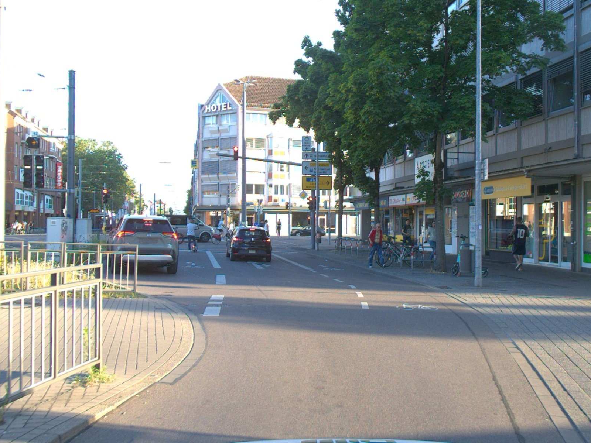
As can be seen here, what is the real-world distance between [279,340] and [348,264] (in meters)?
16.9

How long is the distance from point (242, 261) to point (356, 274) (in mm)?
6840

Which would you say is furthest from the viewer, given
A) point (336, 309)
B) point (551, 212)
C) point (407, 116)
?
point (551, 212)

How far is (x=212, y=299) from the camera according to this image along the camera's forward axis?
1139 cm

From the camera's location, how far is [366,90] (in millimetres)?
17329

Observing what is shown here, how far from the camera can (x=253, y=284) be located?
49.5 feet

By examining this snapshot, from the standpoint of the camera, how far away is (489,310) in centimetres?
1063

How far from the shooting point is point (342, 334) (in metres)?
7.96

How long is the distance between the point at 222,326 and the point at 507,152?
18.2 meters

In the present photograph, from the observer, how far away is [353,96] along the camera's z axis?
17758 mm

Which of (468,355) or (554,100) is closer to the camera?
(468,355)

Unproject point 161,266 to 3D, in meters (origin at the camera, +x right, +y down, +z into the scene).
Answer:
(-3.91, 1.25, 17.56)

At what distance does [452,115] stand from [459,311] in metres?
8.10

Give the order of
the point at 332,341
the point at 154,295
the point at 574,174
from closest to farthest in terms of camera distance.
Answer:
1. the point at 332,341
2. the point at 154,295
3. the point at 574,174

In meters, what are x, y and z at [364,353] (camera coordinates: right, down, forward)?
(0.81, 1.47, 6.97)

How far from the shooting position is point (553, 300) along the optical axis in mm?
12047

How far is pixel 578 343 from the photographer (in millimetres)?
7577

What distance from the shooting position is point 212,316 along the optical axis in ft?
30.8

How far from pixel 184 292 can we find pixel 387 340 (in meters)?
6.46

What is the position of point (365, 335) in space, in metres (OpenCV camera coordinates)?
(0.95, 1.47, 8.09)

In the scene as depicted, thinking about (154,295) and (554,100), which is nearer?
(154,295)

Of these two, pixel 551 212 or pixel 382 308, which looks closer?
pixel 382 308

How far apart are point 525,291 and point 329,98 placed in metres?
11.8
